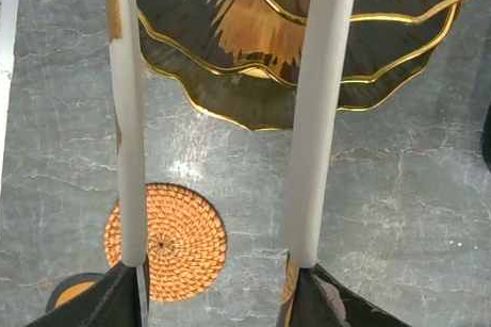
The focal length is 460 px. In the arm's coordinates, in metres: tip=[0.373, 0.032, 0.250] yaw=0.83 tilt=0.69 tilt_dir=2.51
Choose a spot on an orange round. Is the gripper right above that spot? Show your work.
Orange round: at (186, 230)
Where the gripper would land: (245, 166)
Gap right in the image: about -0.050 m
Gap up in the image: about -0.055 m
Image right, in the arm's axes = (cos(yaw), sin(yaw)) = (cos(0.83), sin(0.83)) = (0.675, 0.738)
Image up, in the arm's axes = (-sin(yaw), cos(yaw)) = (-0.738, 0.675)
Move = gap right * image right + gap up * image up = -0.050 * (0.675, 0.738) + (-0.055) * (-0.738, 0.675) = (0.007, -0.074) m
Goal = tip + move = (0.373, 0.032) + (0.007, -0.074) = (0.380, -0.042) m
Distance to move = sqrt(0.007^2 + (-0.074)^2) = 0.074 m
Lined up (within 0.02 m)? 0.074 >= 0.02, so no
